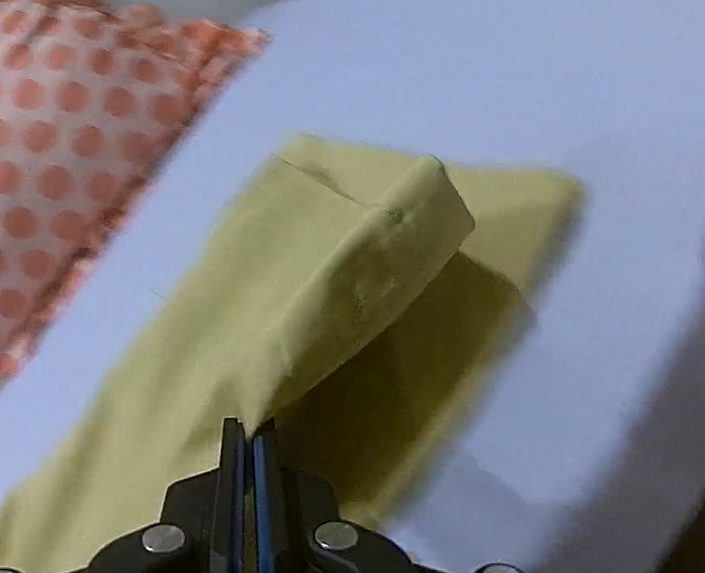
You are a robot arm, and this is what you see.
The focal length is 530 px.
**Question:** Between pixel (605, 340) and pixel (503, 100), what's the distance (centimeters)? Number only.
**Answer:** 11.9

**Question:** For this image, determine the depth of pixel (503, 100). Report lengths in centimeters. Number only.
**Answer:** 20.9

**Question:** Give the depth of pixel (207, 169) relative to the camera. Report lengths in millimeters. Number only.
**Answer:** 357

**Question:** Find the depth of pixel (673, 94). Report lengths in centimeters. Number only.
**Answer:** 15.3

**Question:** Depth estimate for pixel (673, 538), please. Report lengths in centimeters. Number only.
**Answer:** 9.4

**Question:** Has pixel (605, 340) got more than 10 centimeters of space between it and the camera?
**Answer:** yep

